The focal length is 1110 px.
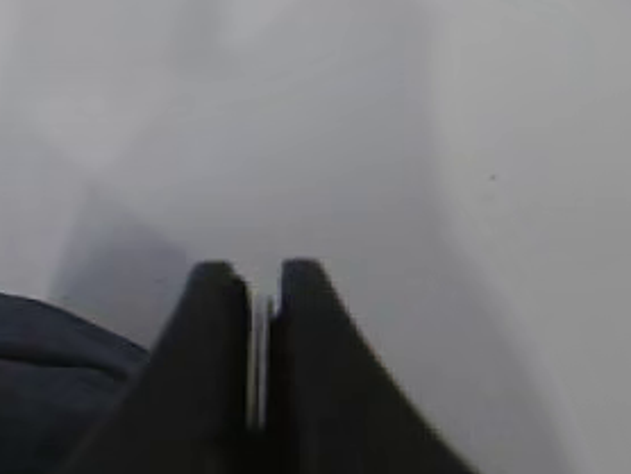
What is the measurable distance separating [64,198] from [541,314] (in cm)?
12.3

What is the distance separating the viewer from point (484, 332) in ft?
0.808

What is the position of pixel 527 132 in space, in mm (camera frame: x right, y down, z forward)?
(46, -23, 243)

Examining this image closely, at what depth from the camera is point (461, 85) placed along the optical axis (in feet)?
0.816

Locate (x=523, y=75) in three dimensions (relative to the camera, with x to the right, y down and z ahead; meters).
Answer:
(0.045, -0.035, 0.244)

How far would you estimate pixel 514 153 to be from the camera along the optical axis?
245mm

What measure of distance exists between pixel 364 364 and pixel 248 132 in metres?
0.172

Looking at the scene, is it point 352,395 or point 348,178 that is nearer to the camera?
point 352,395

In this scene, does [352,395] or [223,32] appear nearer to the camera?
[352,395]

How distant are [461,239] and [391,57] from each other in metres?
0.044

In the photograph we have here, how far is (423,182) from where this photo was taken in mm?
251

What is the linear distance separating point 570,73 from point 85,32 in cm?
12.5

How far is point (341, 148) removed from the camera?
0.258 m

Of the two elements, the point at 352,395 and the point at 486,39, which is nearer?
the point at 352,395

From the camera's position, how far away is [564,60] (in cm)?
24.1

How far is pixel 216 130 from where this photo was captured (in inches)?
10.61

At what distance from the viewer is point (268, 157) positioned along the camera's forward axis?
264 mm

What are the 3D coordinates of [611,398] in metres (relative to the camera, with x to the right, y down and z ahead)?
(0.060, 0.032, 0.237)

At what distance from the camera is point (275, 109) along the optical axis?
0.264 m

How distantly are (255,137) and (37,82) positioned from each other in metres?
0.066

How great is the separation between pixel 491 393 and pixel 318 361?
153mm
